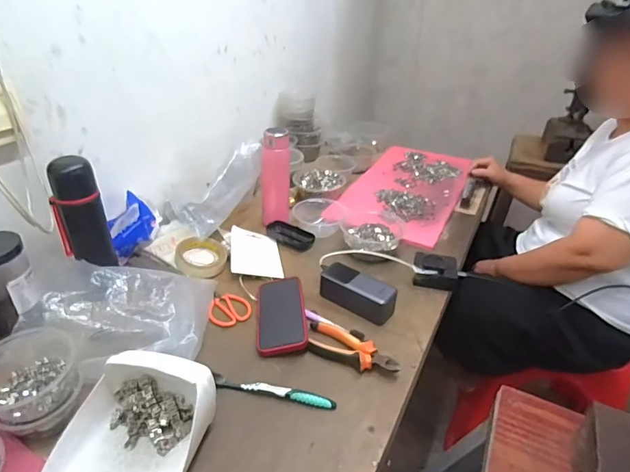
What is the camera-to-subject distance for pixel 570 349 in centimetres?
92.1

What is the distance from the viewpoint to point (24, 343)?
527mm

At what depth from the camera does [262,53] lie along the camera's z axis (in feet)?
3.691

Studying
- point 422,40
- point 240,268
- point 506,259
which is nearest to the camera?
point 240,268

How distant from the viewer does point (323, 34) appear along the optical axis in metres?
1.341

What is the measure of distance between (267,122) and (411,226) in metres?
0.512

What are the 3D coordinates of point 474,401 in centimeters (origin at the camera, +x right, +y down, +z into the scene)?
(44.4, 46.5, 119.6)

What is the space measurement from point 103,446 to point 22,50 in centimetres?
56.8

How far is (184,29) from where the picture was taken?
856mm

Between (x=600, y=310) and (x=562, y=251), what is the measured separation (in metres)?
0.155

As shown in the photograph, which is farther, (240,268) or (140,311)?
(240,268)

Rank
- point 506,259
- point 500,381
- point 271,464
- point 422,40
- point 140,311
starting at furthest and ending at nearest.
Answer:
point 422,40 > point 500,381 > point 506,259 > point 140,311 > point 271,464

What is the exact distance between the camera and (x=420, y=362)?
0.642 m

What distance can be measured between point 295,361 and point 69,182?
43.2cm

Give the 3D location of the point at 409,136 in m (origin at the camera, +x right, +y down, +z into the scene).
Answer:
(0.419, -0.449, 1.899)

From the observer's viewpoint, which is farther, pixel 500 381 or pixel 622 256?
pixel 500 381

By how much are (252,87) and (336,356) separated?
0.770 m

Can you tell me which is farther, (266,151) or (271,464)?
(266,151)

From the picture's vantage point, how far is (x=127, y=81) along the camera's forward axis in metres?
0.768

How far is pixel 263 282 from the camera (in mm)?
766

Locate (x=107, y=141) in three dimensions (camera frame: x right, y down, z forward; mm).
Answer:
(-392, -177, 760)

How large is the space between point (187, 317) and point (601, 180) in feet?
2.751

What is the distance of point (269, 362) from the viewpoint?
615 millimetres
